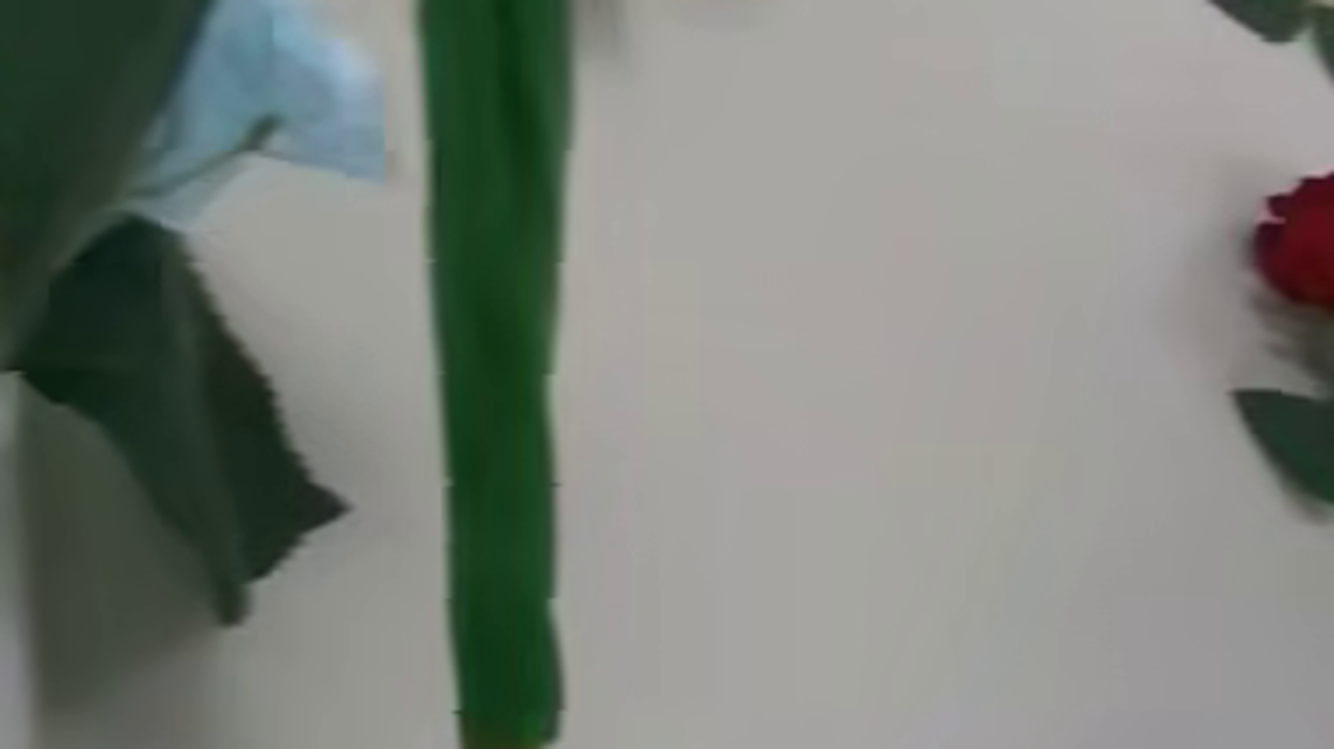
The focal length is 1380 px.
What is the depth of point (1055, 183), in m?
0.53
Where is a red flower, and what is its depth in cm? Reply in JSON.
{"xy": [1321, 243], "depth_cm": 53.5}
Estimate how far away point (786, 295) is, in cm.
43.7
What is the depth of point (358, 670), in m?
0.32
